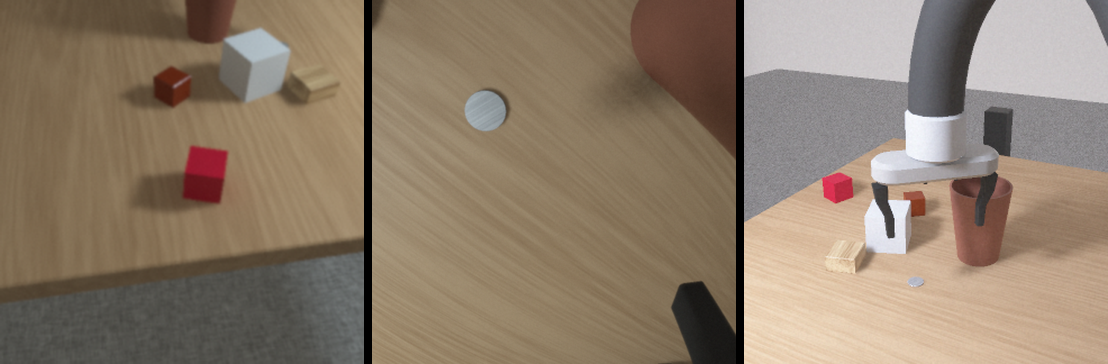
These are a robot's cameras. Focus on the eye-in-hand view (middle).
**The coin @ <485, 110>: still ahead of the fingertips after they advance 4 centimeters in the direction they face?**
Yes

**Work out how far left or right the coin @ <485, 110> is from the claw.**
1.8 centimeters to the left

